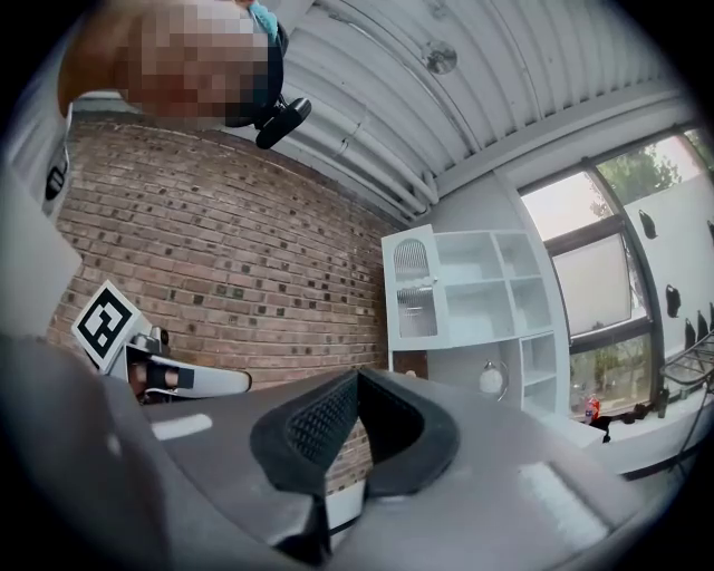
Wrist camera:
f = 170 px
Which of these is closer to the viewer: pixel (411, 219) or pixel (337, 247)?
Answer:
pixel (337, 247)
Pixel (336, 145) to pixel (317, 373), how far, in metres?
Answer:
1.406 m
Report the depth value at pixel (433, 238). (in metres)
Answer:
0.902 m
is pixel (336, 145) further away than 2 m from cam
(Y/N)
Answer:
N
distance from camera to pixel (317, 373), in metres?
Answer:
0.783 m
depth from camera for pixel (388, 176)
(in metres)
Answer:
1.225 m
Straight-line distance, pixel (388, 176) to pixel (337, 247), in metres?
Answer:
0.746 m
